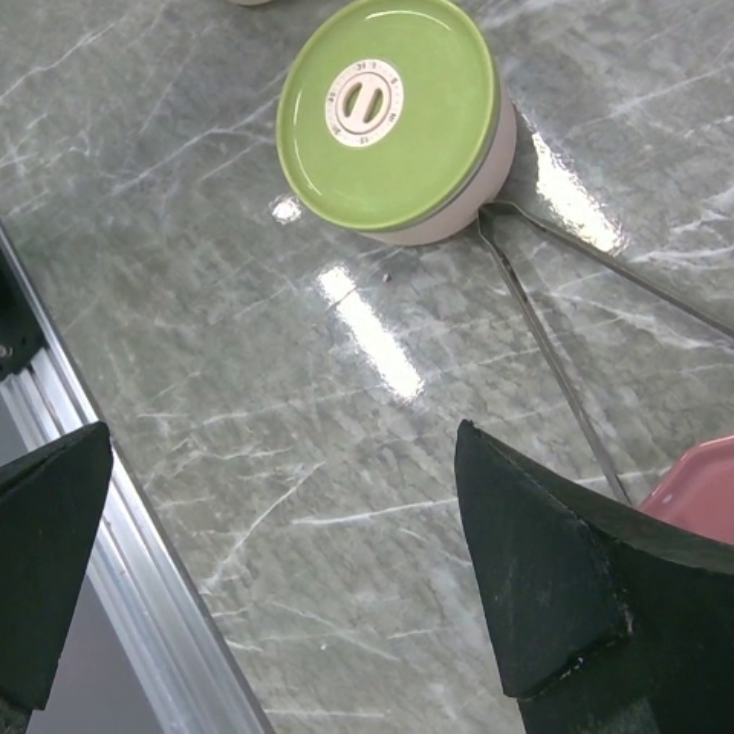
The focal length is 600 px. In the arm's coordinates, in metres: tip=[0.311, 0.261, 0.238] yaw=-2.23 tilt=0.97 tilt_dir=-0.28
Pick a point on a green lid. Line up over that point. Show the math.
Green lid: pixel (389, 106)
Going straight down, the gripper lands at: (483, 395)
Gap right in the image ≈ -0.029 m
Gap up in the image ≈ 0.146 m
Image right, in the arm's axes = (cos(yaw), sin(yaw)) = (cos(-2.23), sin(-2.23)) = (-0.612, -0.790)
Image up, in the arm's axes = (-sin(yaw), cos(yaw)) = (0.790, -0.612)
Move = gap right × image right + gap up × image up = -0.029 × (-0.612, -0.790) + 0.146 × (0.790, -0.612) = (0.133, -0.066) m
Goal = tip + move = (0.311, 0.261) + (0.133, -0.066) = (0.444, 0.195) m
Distance to move = √(0.133² + (-0.066)²) = 0.148 m
Lined up to begin with (within 0.02 m)? 0.148 ≥ 0.02, so no
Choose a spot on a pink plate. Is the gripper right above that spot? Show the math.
Pink plate: pixel (719, 493)
Going straight down, the gripper lands at: (483, 395)
Gap right in the image ≈ 0.112 m
Gap up in the image ≈ -0.043 m
Image right, in the arm's axes = (cos(yaw), sin(yaw)) = (cos(-2.23), sin(-2.23)) = (-0.612, -0.790)
Image up, in the arm's axes = (-sin(yaw), cos(yaw)) = (0.790, -0.612)
Move = gap right × image right + gap up × image up = 0.112 × (-0.612, -0.790) + (-0.043) × (0.790, -0.612) = (-0.103, -0.062) m
Goal = tip + move = (0.311, 0.261) + (-0.103, -0.062) = (0.208, 0.199) m
Distance to move = √((-0.103)² + (-0.062)²) = 0.120 m
Lined up (within 0.02 m)? 0.120 ≥ 0.02, so no
